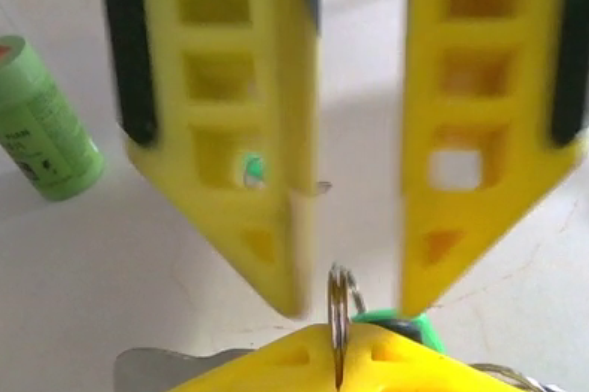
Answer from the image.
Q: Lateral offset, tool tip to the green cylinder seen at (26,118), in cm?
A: 19.4 to the left
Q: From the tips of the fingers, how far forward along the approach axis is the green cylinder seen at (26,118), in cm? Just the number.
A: 26.2
